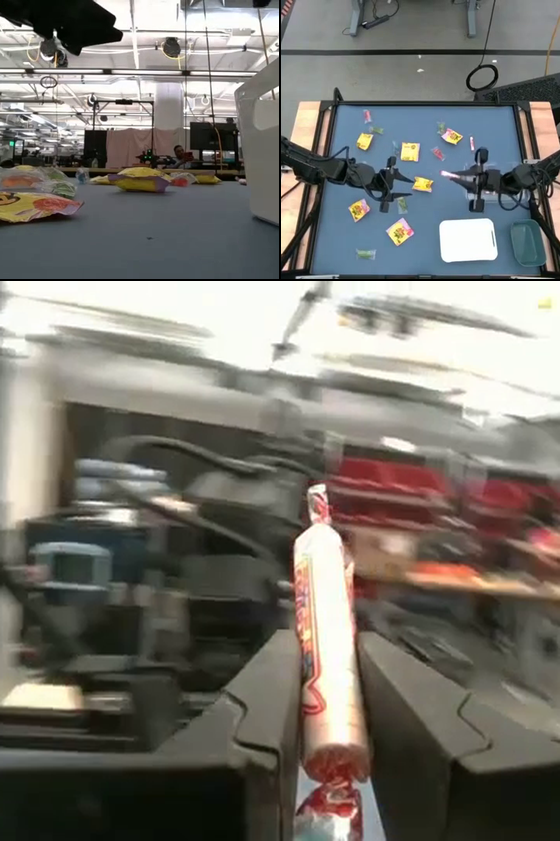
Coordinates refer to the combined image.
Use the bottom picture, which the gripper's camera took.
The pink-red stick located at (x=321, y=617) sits 0.9cm from the gripper's fingertips.
